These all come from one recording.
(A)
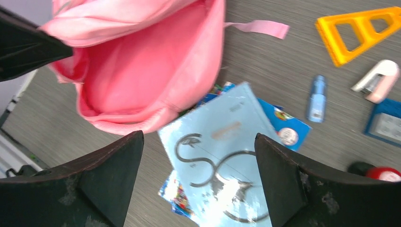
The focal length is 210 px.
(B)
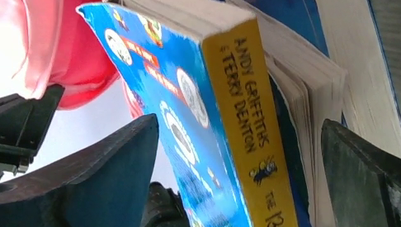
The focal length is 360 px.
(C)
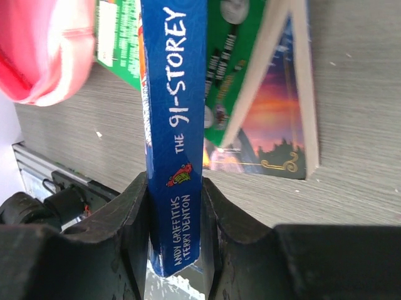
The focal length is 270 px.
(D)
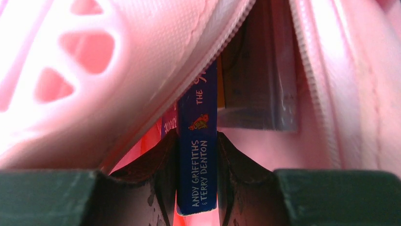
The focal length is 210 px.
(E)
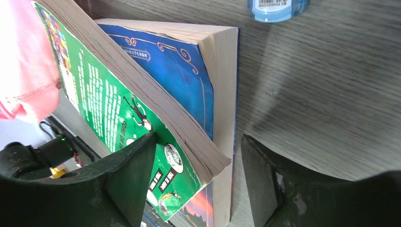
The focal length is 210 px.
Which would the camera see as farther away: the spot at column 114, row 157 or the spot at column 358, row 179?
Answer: The spot at column 358, row 179.
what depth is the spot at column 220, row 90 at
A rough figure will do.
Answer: 13 cm.
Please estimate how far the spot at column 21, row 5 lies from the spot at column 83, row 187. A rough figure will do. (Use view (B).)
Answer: 29 cm.
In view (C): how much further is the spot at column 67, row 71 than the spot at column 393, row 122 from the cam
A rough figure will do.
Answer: 7 cm.
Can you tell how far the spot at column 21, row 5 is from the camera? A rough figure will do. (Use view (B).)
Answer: 32 cm.
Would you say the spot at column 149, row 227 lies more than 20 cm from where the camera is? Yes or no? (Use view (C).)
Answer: No.
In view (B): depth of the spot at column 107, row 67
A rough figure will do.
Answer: 50 cm.
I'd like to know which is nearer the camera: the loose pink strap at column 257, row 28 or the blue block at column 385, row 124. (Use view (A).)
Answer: The blue block.
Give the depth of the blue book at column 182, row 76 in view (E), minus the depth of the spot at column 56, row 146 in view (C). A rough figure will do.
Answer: -41 cm.
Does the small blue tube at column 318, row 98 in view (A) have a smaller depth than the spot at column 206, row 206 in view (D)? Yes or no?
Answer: No.
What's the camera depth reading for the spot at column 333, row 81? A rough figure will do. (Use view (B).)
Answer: 15 cm.
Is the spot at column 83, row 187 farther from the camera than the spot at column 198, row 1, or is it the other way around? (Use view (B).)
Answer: The spot at column 198, row 1.
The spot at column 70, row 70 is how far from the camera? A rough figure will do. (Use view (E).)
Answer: 20 cm.
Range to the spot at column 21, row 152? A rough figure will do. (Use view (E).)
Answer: 43 cm.
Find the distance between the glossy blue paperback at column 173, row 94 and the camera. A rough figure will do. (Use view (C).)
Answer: 10 cm.
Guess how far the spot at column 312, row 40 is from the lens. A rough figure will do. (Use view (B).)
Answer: 16 cm.
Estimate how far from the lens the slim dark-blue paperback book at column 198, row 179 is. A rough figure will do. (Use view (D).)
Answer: 12 cm.
